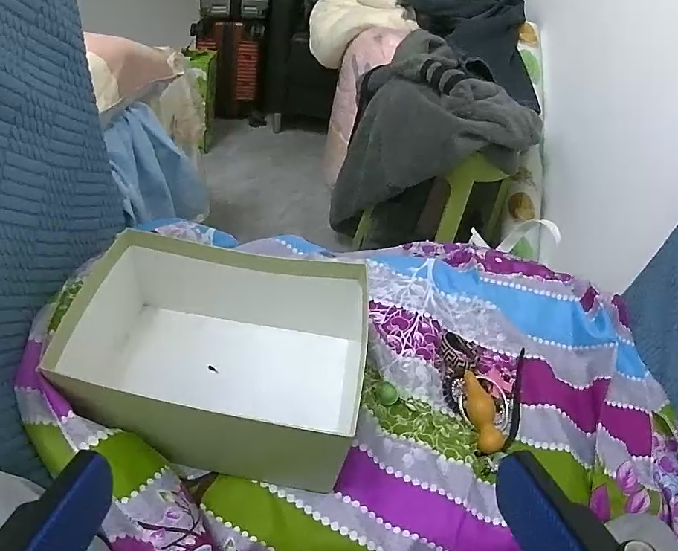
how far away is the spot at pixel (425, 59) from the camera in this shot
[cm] roughly 86.5cm
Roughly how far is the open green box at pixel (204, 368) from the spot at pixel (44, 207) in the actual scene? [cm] roughly 22.4cm
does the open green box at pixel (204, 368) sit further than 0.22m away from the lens yes
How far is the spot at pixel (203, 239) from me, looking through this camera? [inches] roughly 21.0in
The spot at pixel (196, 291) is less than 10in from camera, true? no
